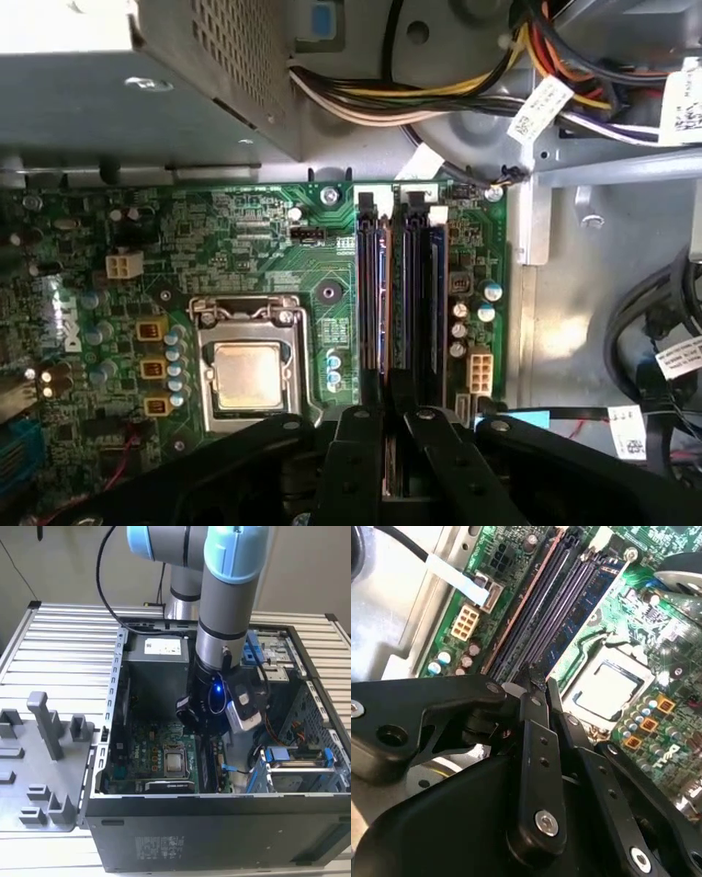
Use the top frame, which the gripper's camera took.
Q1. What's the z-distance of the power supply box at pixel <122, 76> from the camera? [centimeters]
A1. Looks like 5.8 centimeters.

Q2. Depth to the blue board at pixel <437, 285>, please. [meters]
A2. Maybe 0.178 meters.

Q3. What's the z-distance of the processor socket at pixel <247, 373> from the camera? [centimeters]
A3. The processor socket at pixel <247, 373> sits about 20.0 centimeters away.

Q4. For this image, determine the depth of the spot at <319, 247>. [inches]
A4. Around 7.7 inches.

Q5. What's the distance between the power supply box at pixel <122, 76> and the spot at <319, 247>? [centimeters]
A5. Roughly 13.9 centimeters in a straight line.

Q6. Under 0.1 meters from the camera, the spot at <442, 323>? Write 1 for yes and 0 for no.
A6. 0

